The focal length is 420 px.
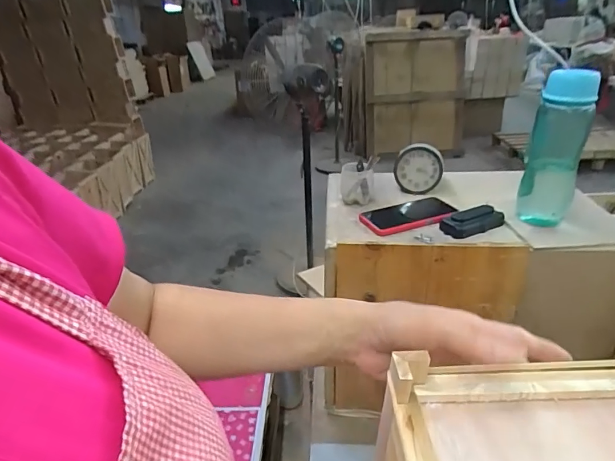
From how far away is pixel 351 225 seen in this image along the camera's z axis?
73.3cm

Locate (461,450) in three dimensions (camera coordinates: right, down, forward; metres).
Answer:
(0.103, 0.147, 0.280)

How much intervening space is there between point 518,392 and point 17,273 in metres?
0.330

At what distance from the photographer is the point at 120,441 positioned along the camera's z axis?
188 mm

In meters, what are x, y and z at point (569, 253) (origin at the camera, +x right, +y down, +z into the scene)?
(0.388, 0.034, 0.622)

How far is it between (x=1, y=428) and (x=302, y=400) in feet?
5.127

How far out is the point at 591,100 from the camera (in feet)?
1.961

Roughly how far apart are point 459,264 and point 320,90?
141.7cm

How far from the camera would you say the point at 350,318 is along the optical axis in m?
0.351

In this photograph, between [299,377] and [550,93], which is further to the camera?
[299,377]

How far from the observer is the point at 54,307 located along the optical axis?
0.218 metres

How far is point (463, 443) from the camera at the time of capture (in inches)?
11.19

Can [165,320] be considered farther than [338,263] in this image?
No

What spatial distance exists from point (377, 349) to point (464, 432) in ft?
0.281

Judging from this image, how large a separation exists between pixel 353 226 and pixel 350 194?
0.096 metres

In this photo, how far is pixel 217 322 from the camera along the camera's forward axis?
1.259 feet

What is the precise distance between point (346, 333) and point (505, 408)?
0.421 ft

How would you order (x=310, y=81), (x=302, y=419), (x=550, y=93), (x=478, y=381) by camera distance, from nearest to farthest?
(x=478, y=381), (x=550, y=93), (x=302, y=419), (x=310, y=81)

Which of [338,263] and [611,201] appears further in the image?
[611,201]

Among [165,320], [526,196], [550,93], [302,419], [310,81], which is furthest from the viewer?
[310,81]

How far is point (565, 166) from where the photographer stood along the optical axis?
2.210 feet

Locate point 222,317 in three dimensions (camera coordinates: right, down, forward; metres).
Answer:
(-0.078, 0.079, 0.383)

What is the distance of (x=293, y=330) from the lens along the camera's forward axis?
1.193ft
